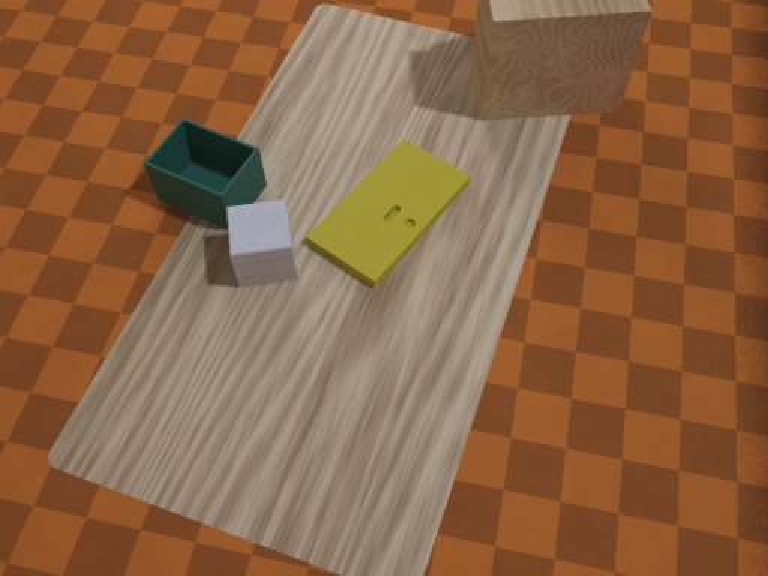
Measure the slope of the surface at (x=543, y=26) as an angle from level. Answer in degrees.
89
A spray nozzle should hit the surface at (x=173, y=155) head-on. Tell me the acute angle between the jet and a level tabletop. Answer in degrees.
0
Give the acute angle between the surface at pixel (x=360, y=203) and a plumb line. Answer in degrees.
90
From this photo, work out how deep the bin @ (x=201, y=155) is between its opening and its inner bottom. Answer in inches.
1.7
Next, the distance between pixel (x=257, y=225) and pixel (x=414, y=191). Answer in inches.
5.3
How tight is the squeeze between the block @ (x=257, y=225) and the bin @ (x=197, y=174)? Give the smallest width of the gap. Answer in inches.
0.4
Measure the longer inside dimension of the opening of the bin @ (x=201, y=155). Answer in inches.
2.6
